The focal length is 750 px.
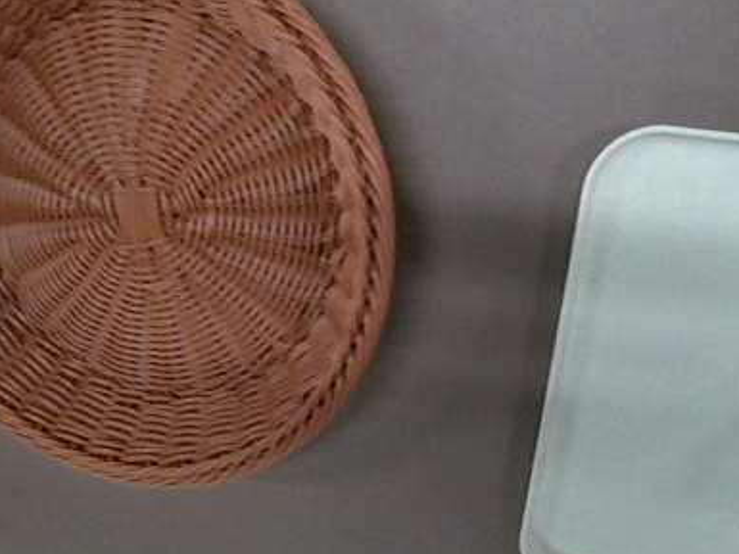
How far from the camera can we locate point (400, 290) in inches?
16.03

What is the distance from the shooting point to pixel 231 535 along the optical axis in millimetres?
477

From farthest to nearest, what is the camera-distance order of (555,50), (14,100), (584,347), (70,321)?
(70,321)
(14,100)
(584,347)
(555,50)

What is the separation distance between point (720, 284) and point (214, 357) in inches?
10.89

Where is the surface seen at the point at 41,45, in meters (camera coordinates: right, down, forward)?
(-0.173, -0.122, 0.407)

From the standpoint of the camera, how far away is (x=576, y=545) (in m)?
0.421

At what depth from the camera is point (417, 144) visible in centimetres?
38.6

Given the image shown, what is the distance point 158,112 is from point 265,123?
2.37 inches

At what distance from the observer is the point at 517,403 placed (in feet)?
1.340

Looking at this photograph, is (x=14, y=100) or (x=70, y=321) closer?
(x=14, y=100)

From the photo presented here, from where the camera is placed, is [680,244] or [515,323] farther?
[515,323]

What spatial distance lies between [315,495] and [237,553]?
0.076 m

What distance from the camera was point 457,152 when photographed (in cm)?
38.3

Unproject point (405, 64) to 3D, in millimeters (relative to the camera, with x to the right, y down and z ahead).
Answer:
(18, -105, 378)

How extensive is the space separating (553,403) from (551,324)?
0.148ft

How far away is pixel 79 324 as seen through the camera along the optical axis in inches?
17.56

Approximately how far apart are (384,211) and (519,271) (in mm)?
90

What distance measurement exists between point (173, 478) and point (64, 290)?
131 millimetres

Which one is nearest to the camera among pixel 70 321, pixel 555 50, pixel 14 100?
pixel 555 50

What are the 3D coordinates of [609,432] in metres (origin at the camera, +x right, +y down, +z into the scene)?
(0.132, 0.086, 0.400)

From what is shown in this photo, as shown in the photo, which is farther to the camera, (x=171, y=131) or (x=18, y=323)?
(x=18, y=323)

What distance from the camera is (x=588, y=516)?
1.360ft

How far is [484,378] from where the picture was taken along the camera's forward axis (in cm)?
40.9
